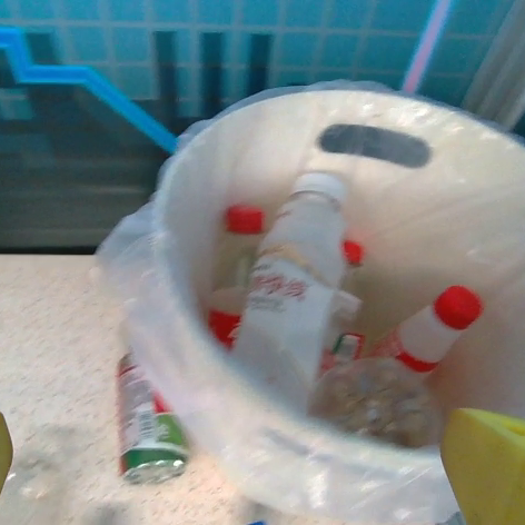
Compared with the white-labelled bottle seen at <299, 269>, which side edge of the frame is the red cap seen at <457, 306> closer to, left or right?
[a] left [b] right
b
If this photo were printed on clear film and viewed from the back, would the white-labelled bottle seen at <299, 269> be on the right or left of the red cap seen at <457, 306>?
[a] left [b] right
b
